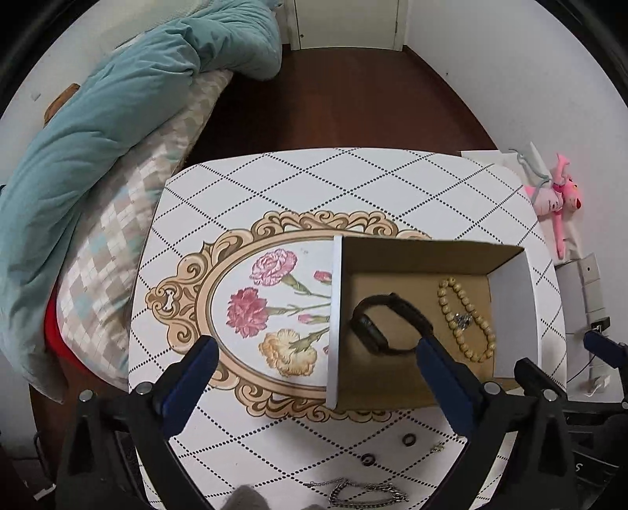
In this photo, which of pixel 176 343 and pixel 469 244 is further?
pixel 176 343

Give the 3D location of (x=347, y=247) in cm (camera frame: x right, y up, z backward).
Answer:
(2.5, 1.5, -18.6)

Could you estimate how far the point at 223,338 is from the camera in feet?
0.714

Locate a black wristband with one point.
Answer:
(387, 326)

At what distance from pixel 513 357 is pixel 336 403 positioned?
0.575ft

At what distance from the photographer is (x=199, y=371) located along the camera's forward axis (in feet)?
0.283

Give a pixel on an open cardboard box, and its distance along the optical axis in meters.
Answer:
[428,251], 0.183 meters

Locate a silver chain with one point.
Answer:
(367, 492)

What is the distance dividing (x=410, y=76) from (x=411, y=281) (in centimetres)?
163.9

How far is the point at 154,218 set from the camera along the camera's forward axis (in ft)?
0.907

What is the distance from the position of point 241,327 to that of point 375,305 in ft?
0.427

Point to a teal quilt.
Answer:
(118,118)

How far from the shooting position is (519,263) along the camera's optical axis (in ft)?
0.537

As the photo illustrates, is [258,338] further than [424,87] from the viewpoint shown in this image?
No

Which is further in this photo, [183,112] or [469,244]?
[183,112]

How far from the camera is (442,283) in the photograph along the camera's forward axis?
0.216 metres

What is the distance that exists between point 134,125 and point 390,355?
479 millimetres

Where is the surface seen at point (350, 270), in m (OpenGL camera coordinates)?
(0.032, -0.004, -0.227)

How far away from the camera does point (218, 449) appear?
0.577 feet

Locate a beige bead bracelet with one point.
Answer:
[467, 318]

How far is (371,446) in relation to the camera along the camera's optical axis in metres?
0.173

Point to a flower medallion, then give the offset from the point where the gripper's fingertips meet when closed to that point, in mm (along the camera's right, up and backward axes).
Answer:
(275, 310), offset (-39, -7, -95)

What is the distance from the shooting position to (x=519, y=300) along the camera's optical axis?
162mm
